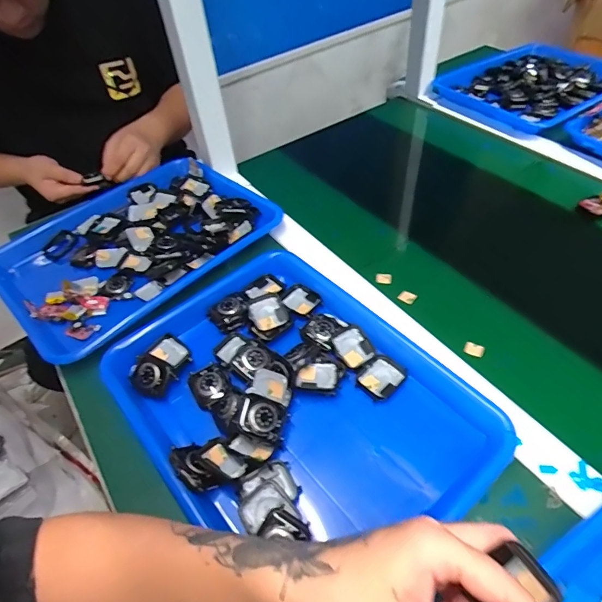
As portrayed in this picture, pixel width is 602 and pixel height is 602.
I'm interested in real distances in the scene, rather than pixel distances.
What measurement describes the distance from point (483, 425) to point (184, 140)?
0.906 meters

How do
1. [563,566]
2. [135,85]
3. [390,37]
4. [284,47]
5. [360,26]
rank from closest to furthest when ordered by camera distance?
[563,566]
[135,85]
[284,47]
[360,26]
[390,37]

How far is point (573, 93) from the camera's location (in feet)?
2.449

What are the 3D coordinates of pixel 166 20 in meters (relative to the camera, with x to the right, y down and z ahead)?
(-0.168, -0.351, 0.529)

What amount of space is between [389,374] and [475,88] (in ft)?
2.117

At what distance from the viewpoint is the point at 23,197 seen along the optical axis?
3.190 ft

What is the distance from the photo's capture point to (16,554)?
286 mm

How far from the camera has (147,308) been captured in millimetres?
475

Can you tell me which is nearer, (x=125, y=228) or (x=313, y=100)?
(x=125, y=228)

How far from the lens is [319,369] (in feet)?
1.366

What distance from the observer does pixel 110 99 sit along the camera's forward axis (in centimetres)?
82.5

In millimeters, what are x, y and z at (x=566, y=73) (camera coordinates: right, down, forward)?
(489, -419, 778)

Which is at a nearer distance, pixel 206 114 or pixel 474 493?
pixel 474 493

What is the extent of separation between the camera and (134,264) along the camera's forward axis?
0.545m

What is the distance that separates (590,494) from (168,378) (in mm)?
378

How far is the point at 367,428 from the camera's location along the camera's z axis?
0.390 m

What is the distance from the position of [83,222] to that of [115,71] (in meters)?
0.394

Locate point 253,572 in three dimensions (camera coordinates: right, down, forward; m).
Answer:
(-0.027, 0.153, 0.238)

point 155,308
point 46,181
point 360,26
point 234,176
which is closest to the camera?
point 155,308

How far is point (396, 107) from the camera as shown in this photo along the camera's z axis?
32.80 inches

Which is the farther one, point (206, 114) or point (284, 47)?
point (284, 47)

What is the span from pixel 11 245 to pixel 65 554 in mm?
427

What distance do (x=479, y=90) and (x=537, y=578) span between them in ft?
2.629
